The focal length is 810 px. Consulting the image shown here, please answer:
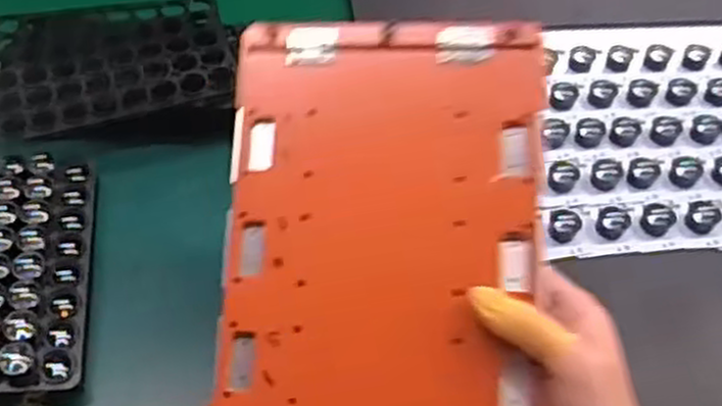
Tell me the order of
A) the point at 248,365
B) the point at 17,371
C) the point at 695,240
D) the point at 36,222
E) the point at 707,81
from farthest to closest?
the point at 707,81 → the point at 695,240 → the point at 36,222 → the point at 17,371 → the point at 248,365

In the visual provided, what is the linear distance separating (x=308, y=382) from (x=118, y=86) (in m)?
0.309

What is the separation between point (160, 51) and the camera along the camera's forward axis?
2.112 feet

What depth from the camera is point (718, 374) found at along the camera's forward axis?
57.8 centimetres

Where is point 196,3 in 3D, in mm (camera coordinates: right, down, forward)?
(-143, -174, 691)

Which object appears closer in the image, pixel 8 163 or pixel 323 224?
pixel 323 224

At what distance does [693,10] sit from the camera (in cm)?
90.1

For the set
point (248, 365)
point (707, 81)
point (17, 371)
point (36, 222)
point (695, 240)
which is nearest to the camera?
point (248, 365)

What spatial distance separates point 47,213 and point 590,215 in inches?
15.87

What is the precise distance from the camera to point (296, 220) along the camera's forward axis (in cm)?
44.0

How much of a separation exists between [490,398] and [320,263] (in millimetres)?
107

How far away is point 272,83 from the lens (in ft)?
1.514

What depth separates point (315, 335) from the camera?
0.426 meters

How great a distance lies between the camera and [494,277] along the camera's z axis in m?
0.429

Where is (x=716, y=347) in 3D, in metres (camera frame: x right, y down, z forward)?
(0.229, 0.094, 0.583)

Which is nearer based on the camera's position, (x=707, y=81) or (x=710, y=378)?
(x=710, y=378)

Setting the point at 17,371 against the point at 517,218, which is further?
the point at 17,371

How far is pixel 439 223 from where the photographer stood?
0.437 metres

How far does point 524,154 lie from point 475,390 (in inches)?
4.90

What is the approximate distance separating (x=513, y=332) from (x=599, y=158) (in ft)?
1.020

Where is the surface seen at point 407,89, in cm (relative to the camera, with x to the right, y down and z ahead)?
(2.4, -6.3, 45.5)

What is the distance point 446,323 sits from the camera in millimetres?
421

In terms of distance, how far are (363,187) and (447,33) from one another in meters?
0.098
